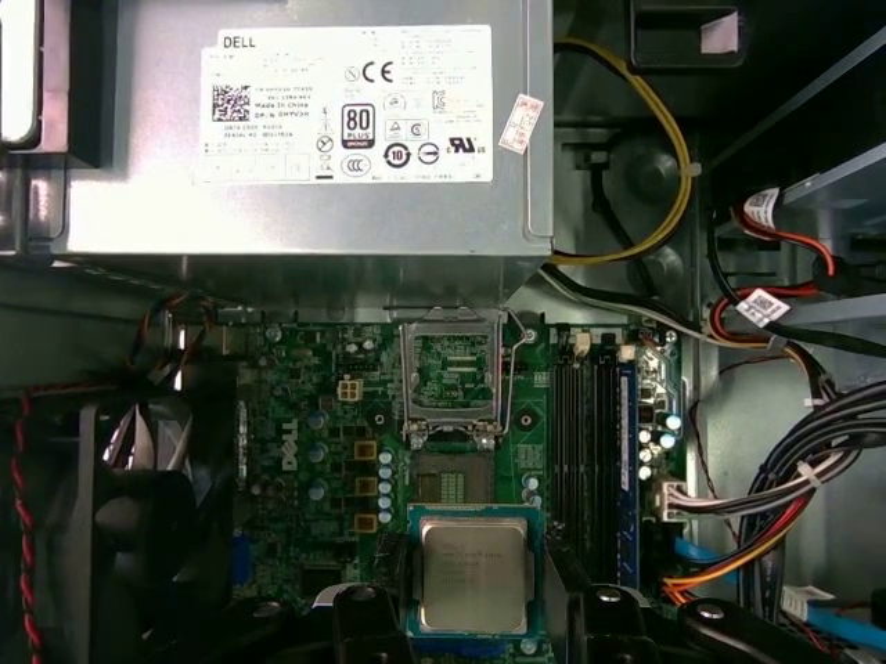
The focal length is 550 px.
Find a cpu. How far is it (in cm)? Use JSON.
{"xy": [474, 573], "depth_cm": 15.2}
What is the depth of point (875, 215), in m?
0.24
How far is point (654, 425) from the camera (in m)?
0.28
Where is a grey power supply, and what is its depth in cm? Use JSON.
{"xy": [306, 125], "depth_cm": 14.5}
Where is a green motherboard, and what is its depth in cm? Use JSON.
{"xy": [312, 417], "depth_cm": 28.3}
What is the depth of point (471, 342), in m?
0.28
